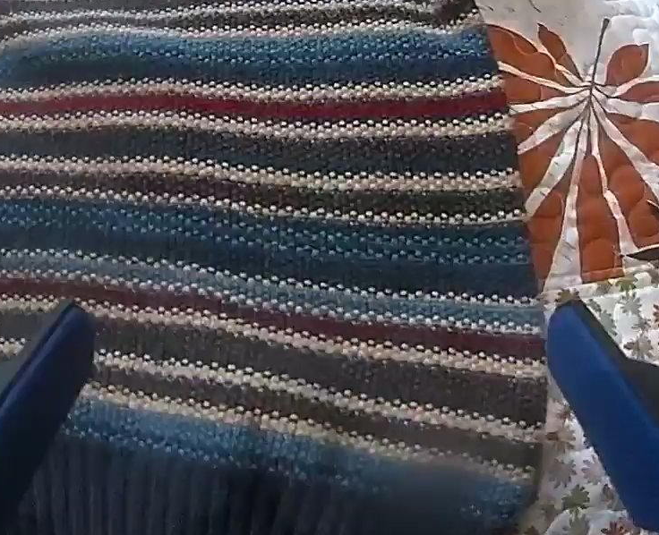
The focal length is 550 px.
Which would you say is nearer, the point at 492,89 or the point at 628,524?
the point at 628,524

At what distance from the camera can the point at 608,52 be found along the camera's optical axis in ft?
0.933

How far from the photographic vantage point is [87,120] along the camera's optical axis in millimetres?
261

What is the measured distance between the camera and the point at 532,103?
27.4 cm

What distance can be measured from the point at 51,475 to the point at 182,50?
22.7 cm

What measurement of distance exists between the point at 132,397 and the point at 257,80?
0.555ft

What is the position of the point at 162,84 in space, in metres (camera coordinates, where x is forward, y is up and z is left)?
(0.268, 0.094, 0.088)

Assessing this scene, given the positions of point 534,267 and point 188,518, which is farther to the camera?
point 534,267

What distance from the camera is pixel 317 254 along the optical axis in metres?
0.249

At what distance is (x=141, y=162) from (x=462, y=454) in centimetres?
20.2

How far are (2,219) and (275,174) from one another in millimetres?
145

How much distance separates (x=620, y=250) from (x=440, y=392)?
12.0cm

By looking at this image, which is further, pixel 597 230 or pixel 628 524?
pixel 597 230

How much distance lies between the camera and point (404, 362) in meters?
0.237

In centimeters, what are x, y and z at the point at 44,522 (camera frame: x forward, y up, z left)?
(20.6, -12.2, 12.4)

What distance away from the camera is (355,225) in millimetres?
252

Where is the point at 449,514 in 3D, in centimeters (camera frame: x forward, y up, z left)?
(21.3, -10.7, -5.0)

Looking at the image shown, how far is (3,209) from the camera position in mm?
249

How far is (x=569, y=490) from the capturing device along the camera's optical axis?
0.726 feet

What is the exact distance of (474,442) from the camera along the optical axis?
22.6cm

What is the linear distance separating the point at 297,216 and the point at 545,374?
135mm
